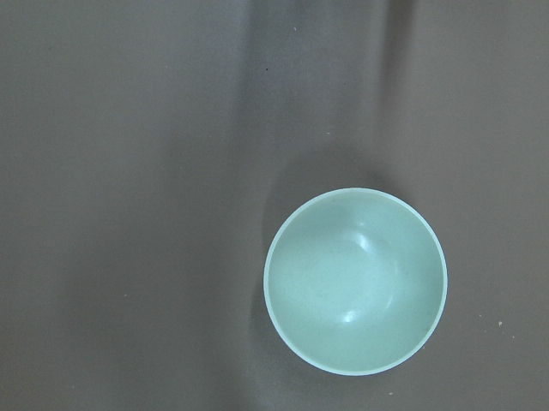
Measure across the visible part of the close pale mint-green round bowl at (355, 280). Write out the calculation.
Actual size ≈ 13.5 cm
Edges: (355, 188), (355, 375)
Size in pixels = 375 - 188 = 187 px
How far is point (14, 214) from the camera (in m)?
0.326
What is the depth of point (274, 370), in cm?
33.7
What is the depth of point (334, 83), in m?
0.350
